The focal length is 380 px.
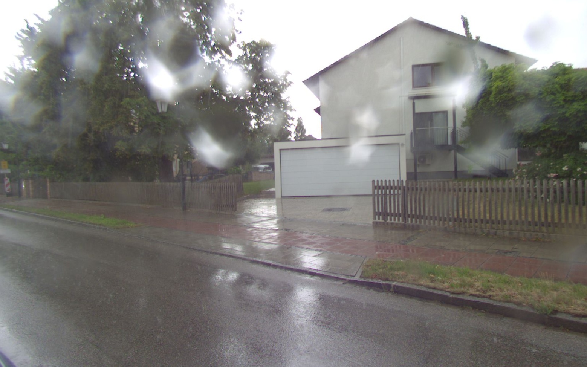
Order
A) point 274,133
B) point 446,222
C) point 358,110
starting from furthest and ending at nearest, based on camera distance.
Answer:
point 358,110 → point 274,133 → point 446,222

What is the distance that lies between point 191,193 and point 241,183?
3896 mm

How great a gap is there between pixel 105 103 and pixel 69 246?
1004 cm

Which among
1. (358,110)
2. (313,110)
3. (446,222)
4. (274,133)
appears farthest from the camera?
(313,110)

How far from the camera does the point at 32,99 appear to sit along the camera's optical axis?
2263 centimetres

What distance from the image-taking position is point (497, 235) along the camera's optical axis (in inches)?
296

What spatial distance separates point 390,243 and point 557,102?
5.57 m

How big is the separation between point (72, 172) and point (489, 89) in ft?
87.1

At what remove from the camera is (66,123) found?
2039 centimetres

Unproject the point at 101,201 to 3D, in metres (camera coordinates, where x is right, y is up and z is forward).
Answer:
(-10.15, -0.93, 20.07)

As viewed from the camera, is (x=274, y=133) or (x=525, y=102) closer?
(x=525, y=102)

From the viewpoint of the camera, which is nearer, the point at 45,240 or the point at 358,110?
the point at 45,240

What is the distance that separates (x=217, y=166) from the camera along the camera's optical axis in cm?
3801

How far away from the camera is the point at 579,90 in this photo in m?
9.36

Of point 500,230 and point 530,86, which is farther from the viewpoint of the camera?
point 530,86

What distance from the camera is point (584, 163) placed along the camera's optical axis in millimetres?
9772

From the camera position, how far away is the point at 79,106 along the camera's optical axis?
70.7ft

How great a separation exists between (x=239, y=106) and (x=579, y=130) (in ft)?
47.8

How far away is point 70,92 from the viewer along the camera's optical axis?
22592 mm

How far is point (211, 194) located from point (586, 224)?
10844mm

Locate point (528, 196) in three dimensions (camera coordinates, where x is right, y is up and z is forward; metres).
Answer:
(4.52, -0.24, 7.16)

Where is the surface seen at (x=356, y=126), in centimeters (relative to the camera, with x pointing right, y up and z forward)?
(383, 337, 2273)

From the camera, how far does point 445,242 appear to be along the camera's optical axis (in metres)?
8.05
